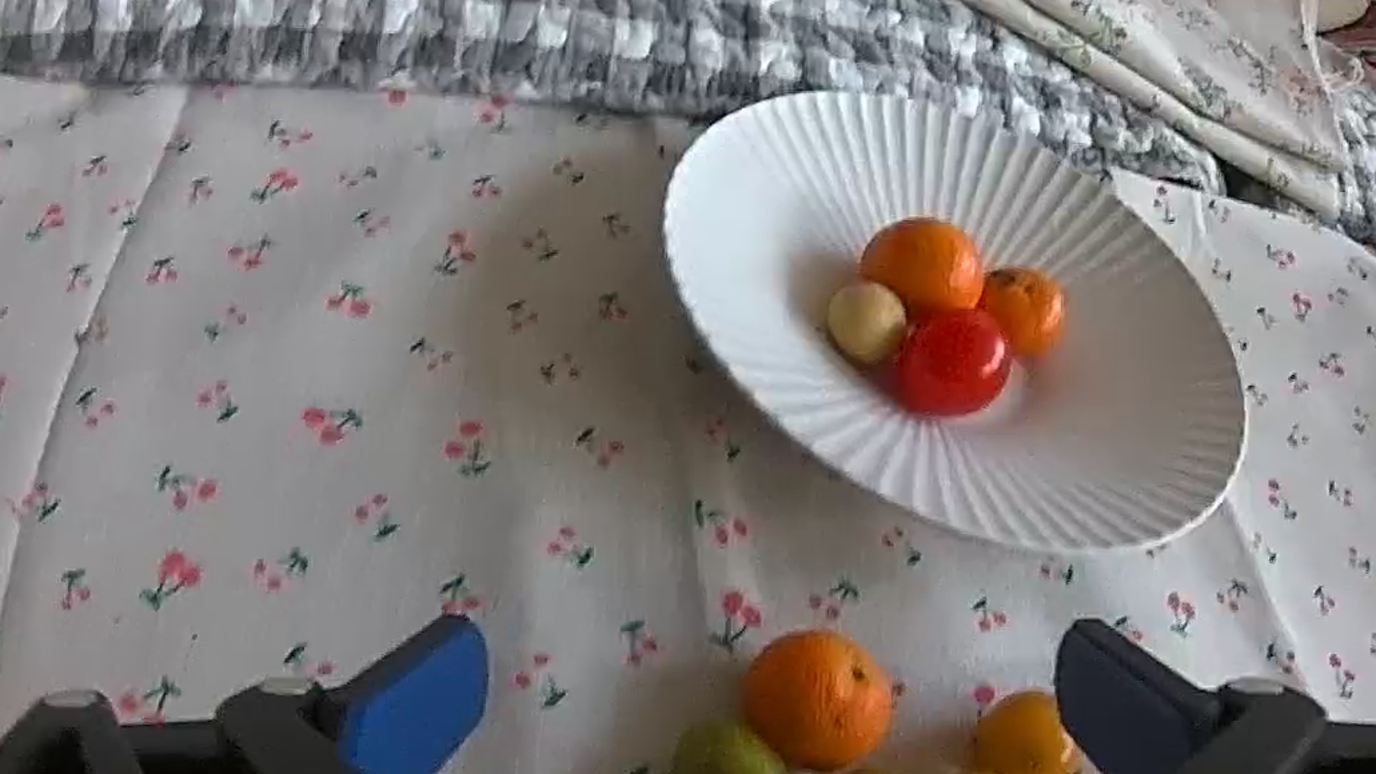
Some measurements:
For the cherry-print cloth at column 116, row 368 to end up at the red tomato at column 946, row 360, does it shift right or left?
Right
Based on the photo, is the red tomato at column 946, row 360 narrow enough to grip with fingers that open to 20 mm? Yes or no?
No
